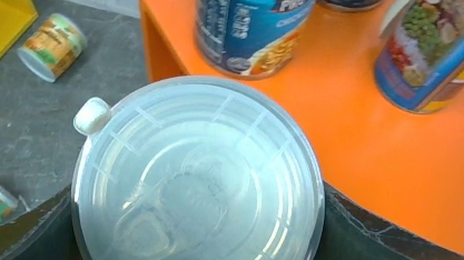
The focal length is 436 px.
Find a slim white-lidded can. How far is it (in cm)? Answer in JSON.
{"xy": [460, 3], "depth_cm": 24.6}
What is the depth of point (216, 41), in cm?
30.8
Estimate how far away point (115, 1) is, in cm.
78.4
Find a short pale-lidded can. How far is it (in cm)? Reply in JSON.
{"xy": [197, 200], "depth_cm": 11.2}
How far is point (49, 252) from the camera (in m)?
0.094
